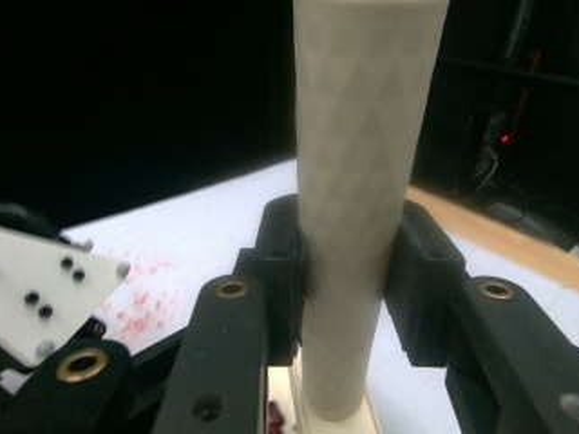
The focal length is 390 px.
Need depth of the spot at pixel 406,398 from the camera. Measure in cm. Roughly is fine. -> 26 cm
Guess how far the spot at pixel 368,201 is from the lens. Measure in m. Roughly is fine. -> 0.08 m
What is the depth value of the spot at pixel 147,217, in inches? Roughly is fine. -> 18 in
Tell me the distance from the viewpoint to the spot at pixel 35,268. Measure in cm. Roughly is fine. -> 15 cm
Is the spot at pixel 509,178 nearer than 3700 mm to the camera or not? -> yes
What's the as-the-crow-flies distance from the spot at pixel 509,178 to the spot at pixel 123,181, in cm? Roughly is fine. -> 168 cm
